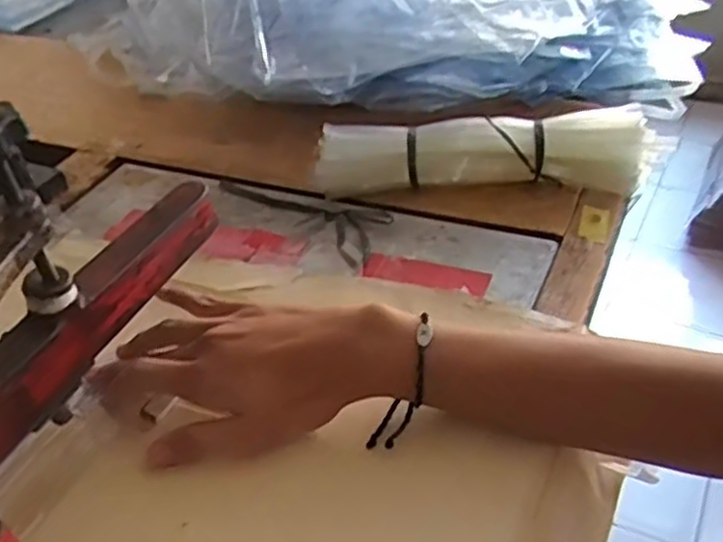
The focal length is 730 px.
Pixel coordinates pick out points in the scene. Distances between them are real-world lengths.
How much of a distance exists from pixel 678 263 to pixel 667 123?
1.36m

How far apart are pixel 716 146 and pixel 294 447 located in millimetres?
2212

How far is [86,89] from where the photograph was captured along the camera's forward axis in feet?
2.71

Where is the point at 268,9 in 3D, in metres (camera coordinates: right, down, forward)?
(-0.086, -0.240, 0.693)

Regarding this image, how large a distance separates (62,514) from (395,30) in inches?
18.98

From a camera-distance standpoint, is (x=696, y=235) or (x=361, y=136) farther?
(x=696, y=235)

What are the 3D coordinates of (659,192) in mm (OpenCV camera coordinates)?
(847, -221, 2100)

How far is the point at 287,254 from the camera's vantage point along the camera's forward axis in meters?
0.55

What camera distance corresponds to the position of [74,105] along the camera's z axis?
79.8 centimetres

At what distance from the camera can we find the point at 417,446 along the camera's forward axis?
0.39 m

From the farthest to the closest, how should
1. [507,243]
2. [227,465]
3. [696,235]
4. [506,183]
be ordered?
[696,235] > [506,183] > [507,243] > [227,465]

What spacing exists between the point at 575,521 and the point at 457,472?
0.252 ft

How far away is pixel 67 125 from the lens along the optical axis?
0.76m

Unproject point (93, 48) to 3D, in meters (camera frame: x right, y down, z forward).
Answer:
(-0.322, -0.266, 0.902)

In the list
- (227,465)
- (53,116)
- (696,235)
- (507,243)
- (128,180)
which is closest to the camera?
(227,465)

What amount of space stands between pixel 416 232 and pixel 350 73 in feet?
0.55

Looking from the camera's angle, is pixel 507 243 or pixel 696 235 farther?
pixel 696 235

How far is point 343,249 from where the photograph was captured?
0.53 m

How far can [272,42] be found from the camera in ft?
2.16

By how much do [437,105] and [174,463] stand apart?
393 mm

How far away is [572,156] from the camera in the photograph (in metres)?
0.58

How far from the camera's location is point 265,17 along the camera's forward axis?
0.69 m
